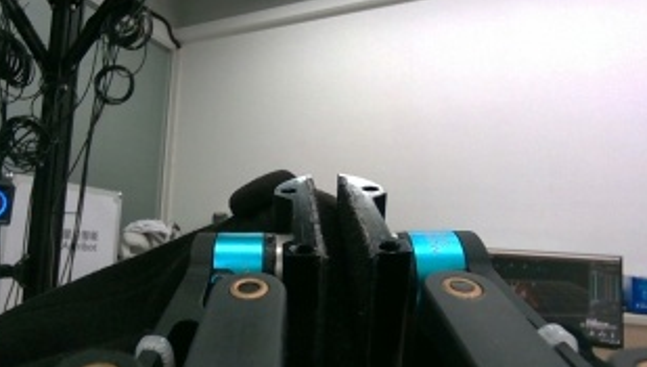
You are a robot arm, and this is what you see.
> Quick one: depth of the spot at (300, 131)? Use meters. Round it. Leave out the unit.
3.6
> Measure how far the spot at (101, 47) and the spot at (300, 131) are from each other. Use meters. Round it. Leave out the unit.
2.1
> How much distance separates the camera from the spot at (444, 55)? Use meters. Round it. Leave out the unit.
3.4
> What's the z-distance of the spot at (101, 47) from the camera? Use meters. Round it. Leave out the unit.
1.6
